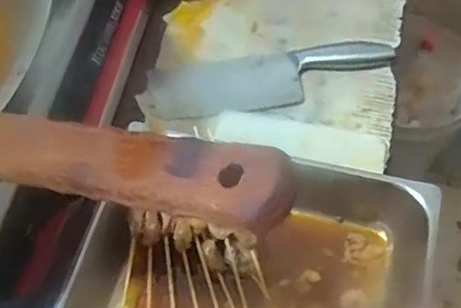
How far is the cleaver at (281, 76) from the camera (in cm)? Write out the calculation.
Edges: (136, 100), (390, 63)
Physical span ≈ 31.2 cm
Span in the image = √((390 − 136)² + (100 − 63)²) = 257 px
Focal length ≈ 560 px
Distance from the camera = focal length × physical span / span in the image = 560 × 31.2 / 257 = 68.0 cm
